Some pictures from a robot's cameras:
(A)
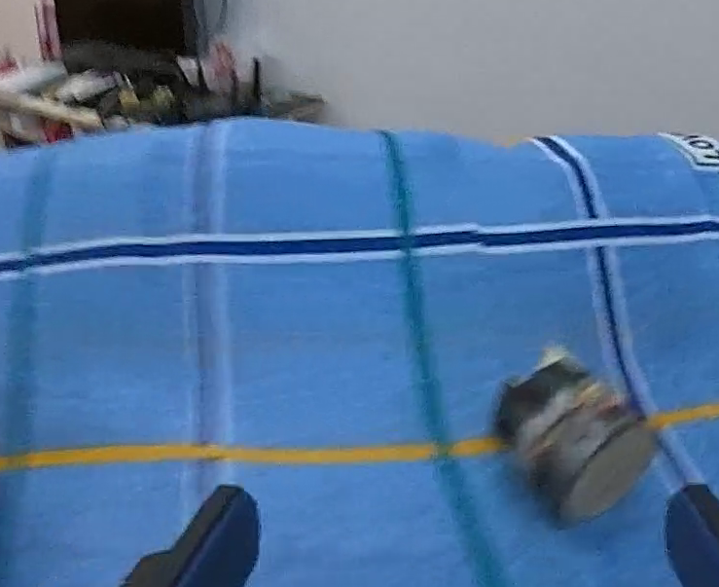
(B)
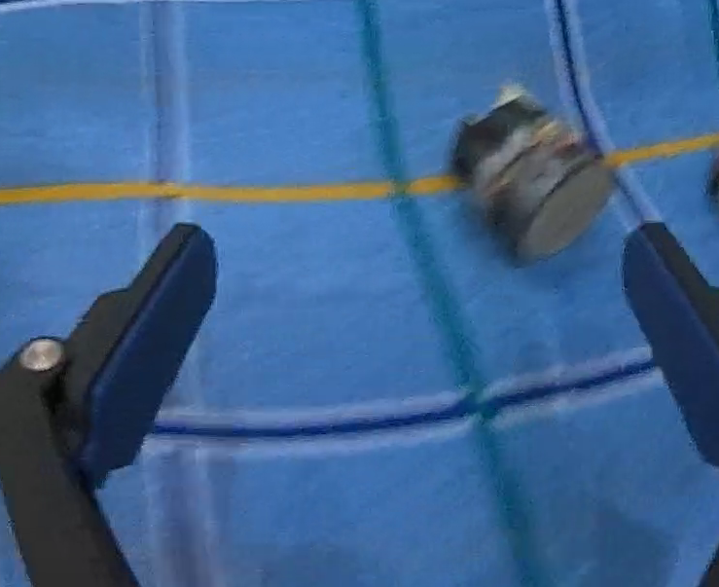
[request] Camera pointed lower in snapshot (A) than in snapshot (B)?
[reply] no
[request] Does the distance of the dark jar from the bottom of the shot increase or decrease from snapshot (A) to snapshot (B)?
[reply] increase
